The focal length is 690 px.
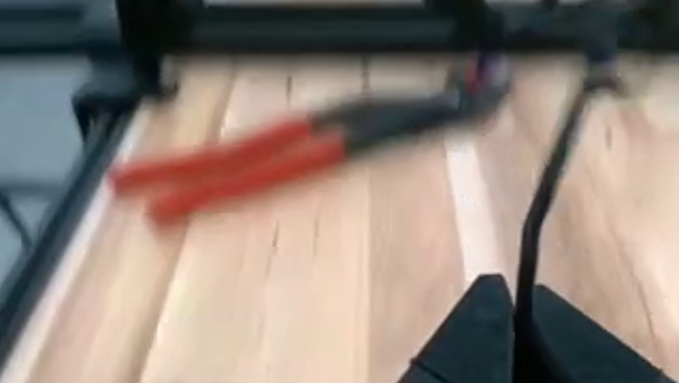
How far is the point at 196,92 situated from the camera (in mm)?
458

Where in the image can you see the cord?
(531,230)

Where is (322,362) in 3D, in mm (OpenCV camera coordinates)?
(-6, 68, 277)

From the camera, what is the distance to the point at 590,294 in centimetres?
29.3

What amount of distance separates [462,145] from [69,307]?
0.705ft

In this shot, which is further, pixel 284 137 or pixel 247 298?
pixel 284 137

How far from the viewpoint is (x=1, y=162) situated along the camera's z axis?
70.19 inches

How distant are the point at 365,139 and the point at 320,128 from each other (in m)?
0.030

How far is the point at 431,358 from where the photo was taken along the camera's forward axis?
75mm

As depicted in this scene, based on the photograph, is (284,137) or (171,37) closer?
(284,137)

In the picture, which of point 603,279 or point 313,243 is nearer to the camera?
point 603,279

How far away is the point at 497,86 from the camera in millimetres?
430

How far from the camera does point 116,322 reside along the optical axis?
30.3 cm

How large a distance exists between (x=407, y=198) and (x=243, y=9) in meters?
0.236

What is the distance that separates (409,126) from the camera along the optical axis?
15.71 inches

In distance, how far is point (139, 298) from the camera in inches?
12.27

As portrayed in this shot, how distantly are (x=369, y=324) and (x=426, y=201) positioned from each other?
88 mm

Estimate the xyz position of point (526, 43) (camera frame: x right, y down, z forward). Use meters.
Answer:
(0.131, -0.104, 0.469)
